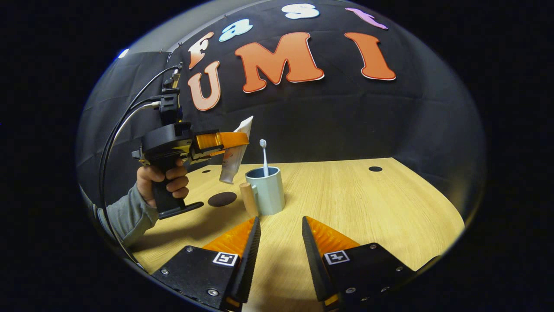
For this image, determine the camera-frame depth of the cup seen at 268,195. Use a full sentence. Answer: The distance between the lens and the cup seen at 268,195 is 0.271 m.
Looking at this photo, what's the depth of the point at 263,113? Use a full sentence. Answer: Along the camera's viewing axis, the point at 263,113 is 0.579 m out.
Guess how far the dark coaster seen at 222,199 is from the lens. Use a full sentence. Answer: The dark coaster seen at 222,199 has a depth from the camera of 0.371 m.
